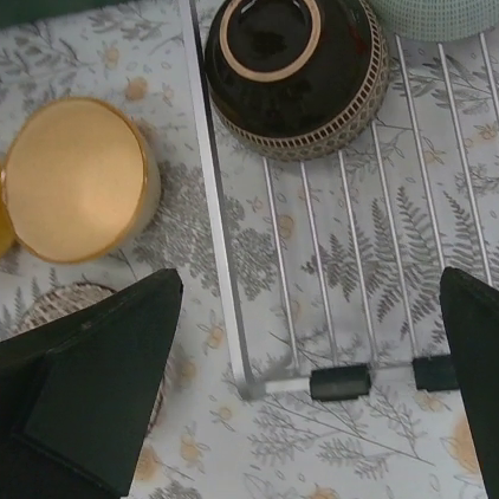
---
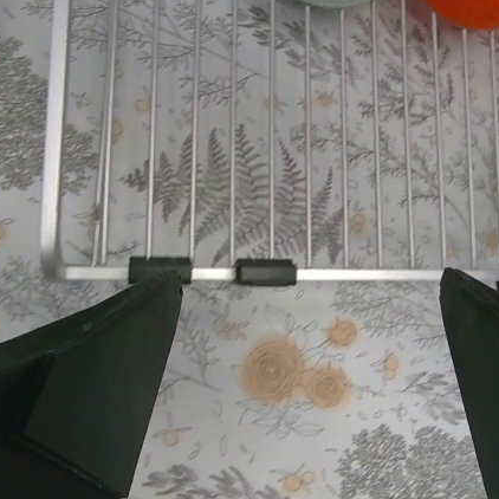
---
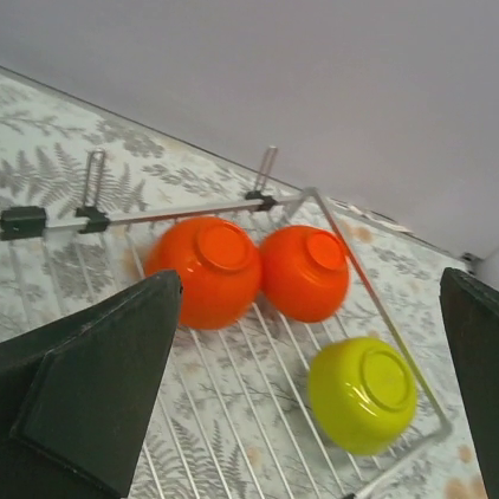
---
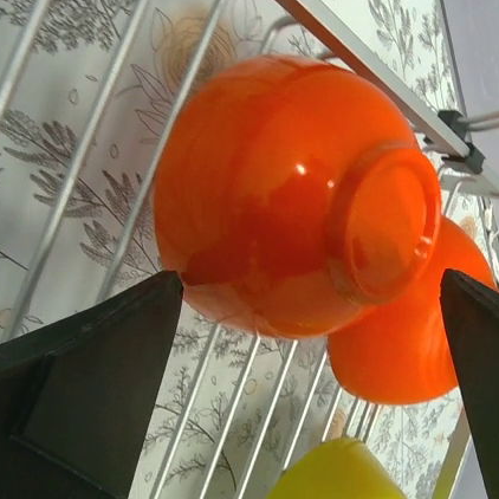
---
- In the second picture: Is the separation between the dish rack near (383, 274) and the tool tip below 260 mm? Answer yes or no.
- Yes
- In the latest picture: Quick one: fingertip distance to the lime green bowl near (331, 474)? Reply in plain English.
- Distance from the claw tips to the lime green bowl near (331, 474) is estimated at 132 mm.
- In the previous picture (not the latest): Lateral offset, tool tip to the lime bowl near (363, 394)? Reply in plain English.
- Relative to the jaws, the side-to-side position of the lime bowl near (363, 394) is 45 mm right.
